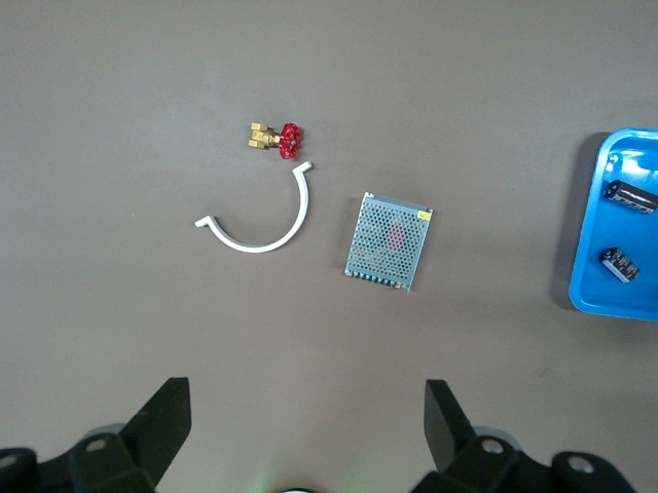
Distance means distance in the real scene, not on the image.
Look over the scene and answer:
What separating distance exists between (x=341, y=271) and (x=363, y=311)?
73mm

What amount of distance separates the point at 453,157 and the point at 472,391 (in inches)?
14.75

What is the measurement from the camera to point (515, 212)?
1.943ft

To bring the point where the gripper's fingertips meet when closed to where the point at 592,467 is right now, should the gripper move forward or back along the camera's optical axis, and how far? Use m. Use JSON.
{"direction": "back", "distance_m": 0.071}

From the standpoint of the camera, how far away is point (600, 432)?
640 mm

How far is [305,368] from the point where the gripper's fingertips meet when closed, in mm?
513

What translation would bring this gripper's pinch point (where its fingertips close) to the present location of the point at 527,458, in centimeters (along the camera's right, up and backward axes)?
(6.3, 0.6, 5.7)

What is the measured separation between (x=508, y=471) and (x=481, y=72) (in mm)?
585

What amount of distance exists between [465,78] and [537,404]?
0.520 m

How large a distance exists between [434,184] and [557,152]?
0.181m

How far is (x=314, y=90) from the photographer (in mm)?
584

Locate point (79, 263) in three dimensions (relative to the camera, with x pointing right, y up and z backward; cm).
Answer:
(-41.9, -2.1, -65.6)

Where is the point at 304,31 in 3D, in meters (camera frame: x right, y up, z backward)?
(-0.040, 0.317, -0.571)

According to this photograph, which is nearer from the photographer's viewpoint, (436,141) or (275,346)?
(436,141)

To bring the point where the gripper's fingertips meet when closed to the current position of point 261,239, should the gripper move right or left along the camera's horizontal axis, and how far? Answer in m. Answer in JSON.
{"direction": "left", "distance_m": 0.101}

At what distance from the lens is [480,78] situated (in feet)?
1.853

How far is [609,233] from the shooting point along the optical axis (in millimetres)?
582

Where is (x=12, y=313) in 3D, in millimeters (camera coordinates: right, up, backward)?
(-549, -108, -679)

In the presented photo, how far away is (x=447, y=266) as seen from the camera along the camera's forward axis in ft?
2.012

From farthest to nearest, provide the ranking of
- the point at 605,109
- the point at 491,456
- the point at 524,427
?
the point at 524,427, the point at 605,109, the point at 491,456

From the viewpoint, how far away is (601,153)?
53.9 cm

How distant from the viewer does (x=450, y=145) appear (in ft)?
1.913

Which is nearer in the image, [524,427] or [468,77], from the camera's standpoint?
[468,77]

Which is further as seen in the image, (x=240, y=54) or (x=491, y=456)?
(x=240, y=54)

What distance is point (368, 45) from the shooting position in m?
0.568

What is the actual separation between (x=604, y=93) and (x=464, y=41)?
21.0 cm

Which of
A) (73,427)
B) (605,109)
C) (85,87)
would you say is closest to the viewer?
(605,109)
